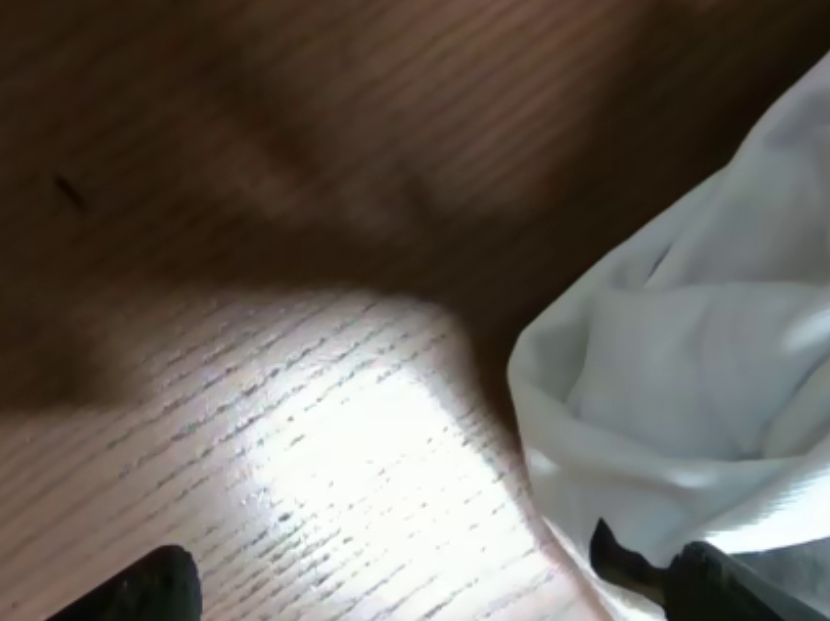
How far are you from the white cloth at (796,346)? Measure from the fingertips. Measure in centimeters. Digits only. 6.8
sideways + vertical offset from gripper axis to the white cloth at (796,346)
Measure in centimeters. 5.8 to the right / 2.5 up
